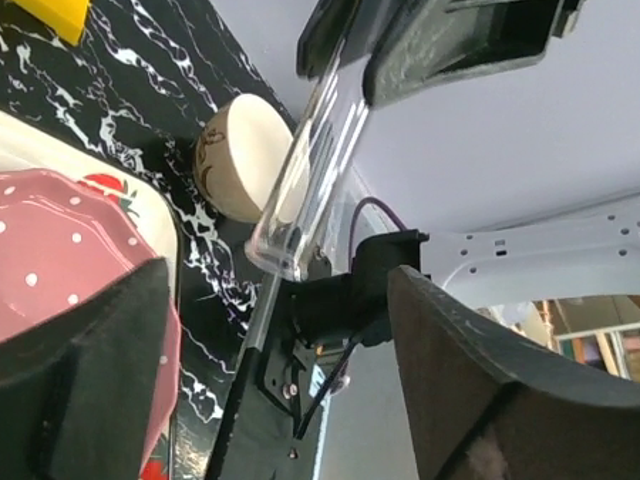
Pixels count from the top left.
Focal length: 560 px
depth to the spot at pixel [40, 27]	378 mm
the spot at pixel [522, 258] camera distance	457 mm
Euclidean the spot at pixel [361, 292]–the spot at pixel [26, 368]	426 mm
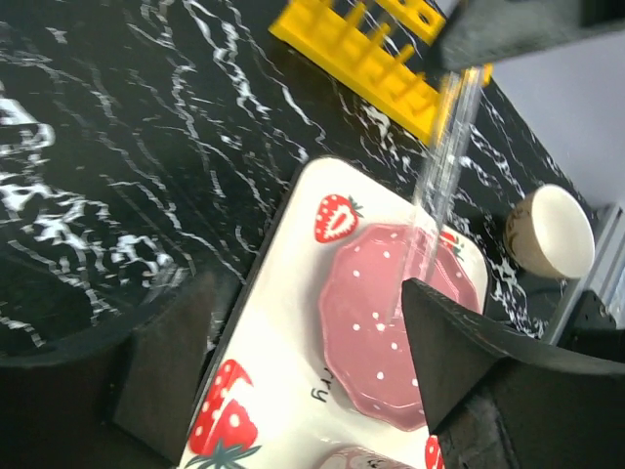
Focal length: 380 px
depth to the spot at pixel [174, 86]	360 mm
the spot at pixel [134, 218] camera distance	313 mm
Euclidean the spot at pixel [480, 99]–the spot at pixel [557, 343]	360 mm
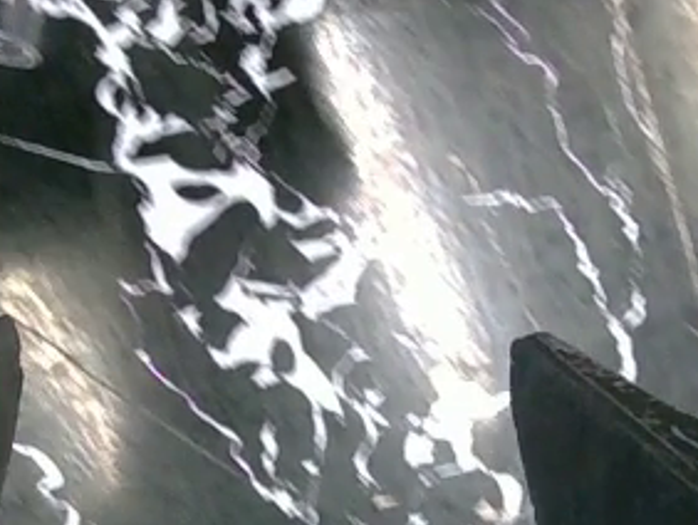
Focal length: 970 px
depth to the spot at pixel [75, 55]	188 mm
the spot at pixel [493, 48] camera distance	205 mm
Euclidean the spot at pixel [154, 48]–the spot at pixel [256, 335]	67 mm
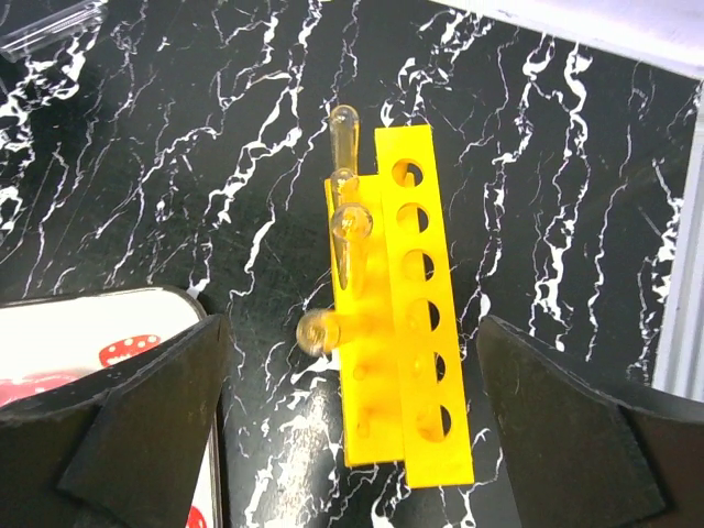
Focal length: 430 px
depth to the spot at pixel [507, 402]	119 mm
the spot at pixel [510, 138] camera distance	396 mm
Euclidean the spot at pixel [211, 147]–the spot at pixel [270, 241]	104 mm
